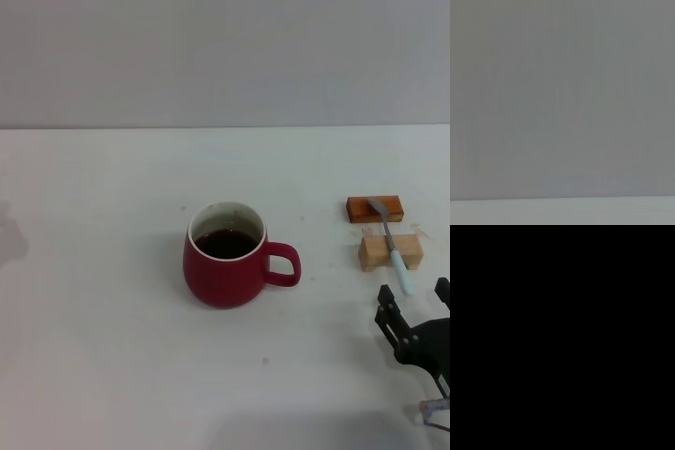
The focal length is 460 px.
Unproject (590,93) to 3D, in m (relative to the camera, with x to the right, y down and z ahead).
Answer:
(0.028, -0.019, 0.473)

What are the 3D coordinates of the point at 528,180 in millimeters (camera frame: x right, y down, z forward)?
(-37, 74, 509)

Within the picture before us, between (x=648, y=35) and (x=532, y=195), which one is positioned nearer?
(x=648, y=35)

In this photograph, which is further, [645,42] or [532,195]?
[532,195]

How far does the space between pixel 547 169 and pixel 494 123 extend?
0.075 meters

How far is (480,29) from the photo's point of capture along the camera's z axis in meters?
0.476

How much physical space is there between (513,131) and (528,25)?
0.112 meters

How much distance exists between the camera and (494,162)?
510mm

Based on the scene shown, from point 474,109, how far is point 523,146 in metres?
0.065

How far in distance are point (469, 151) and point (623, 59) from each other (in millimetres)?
193

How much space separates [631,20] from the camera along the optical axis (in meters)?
0.448

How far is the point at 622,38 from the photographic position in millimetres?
453

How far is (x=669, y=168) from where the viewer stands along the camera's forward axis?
477 mm

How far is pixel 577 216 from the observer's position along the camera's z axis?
17.61 inches

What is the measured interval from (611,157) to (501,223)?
0.128m

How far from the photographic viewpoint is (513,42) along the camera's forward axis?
47.3 cm

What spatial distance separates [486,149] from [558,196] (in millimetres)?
93

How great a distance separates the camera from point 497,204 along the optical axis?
0.507 meters

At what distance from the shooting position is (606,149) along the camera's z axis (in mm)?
484

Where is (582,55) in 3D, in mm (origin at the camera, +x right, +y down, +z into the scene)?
(20, -58, 464)
